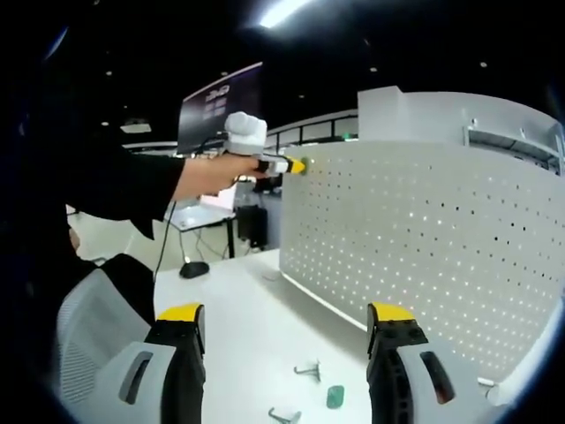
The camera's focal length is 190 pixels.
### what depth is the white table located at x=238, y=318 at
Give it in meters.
I'd estimate 0.355 meters.

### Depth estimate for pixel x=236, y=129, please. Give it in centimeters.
Depth: 28.2 centimeters.

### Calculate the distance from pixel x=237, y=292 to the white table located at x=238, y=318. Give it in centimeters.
Roughly 9.9 centimeters.

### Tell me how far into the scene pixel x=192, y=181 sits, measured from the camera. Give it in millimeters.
It's 275 millimeters away.

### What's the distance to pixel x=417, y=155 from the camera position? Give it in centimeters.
Depth: 22.2 centimeters.

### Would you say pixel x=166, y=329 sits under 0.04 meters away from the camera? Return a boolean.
False

